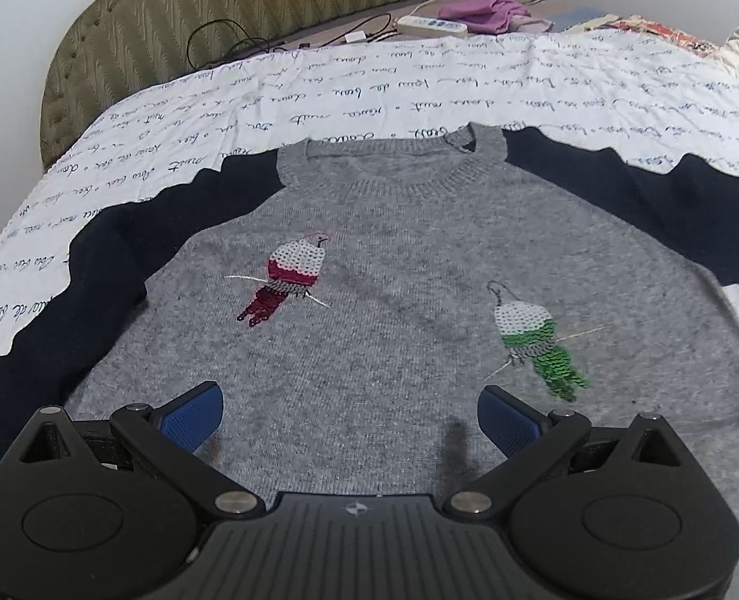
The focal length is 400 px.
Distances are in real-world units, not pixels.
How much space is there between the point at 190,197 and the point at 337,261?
6.30 inches

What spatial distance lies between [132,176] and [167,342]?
28.5 centimetres

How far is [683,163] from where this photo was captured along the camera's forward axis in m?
0.254

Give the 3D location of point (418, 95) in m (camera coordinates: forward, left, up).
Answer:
(0.412, -0.057, 0.231)

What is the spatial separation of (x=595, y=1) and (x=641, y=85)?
156.3 centimetres

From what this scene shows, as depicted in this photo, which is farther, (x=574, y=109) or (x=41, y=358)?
(x=574, y=109)

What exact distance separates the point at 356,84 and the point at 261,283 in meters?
0.342

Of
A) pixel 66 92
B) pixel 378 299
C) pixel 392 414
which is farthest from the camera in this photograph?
pixel 66 92

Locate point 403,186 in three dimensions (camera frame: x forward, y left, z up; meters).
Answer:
(0.291, -0.026, 0.085)

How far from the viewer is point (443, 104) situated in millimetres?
392

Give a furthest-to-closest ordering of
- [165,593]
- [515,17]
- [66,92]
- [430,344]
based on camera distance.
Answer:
[515,17]
[66,92]
[430,344]
[165,593]

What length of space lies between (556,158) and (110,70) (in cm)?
90.6

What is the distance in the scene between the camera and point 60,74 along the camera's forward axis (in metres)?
0.569

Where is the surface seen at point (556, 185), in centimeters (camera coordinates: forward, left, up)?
(27.2, -14.2, 8.6)

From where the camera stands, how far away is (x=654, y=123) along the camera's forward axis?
0.338 m

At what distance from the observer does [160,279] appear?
252 mm

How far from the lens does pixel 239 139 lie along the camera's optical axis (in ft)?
1.299

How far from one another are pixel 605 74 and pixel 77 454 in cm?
65.4

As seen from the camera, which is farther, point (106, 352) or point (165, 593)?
point (106, 352)

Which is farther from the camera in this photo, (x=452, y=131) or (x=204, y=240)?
(x=452, y=131)

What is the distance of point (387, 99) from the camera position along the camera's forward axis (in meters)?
0.414

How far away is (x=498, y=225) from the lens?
254 millimetres

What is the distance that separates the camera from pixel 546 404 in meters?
0.167
